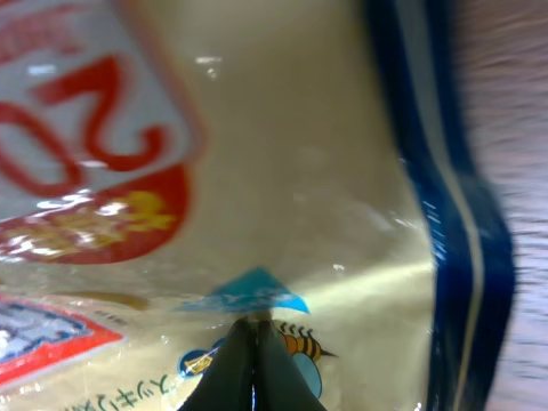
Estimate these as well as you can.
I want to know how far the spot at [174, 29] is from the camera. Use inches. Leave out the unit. 2.4
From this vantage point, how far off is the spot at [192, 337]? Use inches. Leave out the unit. 3.9
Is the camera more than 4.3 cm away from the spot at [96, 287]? yep
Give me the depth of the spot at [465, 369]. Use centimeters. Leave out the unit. 8.9
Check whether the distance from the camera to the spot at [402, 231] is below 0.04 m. nope
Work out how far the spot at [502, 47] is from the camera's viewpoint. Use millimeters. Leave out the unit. 53
